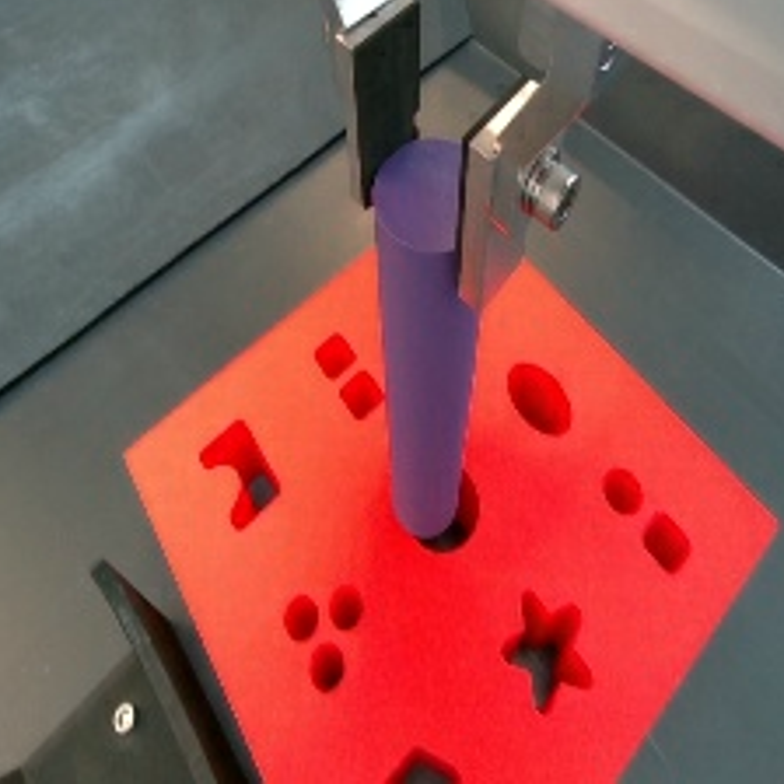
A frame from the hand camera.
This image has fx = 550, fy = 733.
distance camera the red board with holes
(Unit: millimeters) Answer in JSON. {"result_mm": 252}
